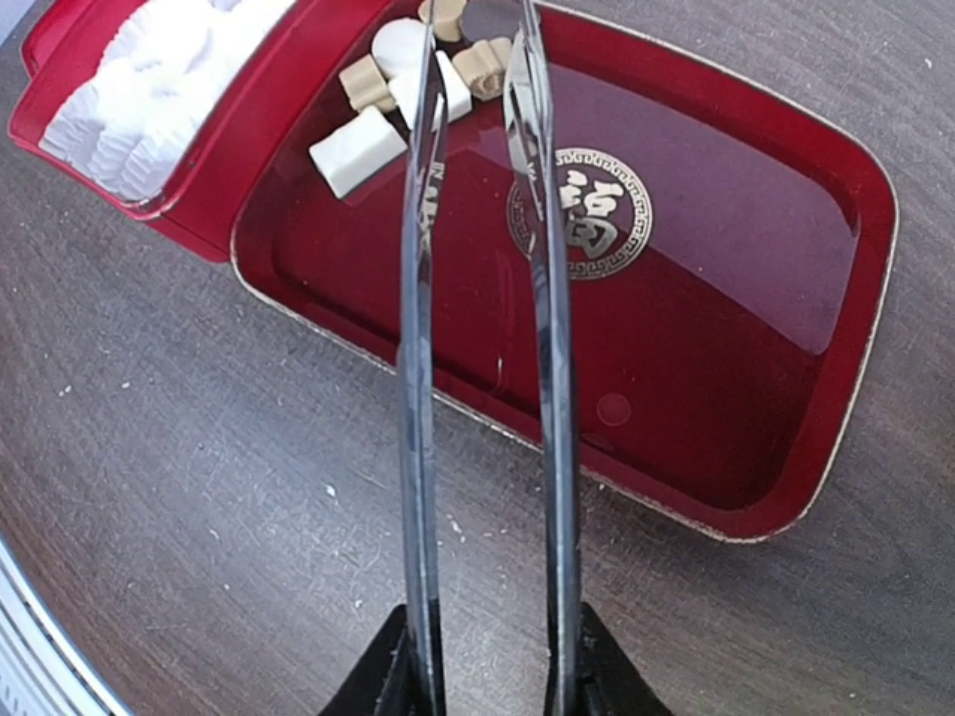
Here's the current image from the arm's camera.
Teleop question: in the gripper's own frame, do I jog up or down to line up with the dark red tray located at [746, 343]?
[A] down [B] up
[B]
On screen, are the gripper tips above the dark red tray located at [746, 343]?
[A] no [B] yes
[A]
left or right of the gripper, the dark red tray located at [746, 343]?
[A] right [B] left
[A]
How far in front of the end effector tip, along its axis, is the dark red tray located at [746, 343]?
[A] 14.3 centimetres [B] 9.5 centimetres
[B]
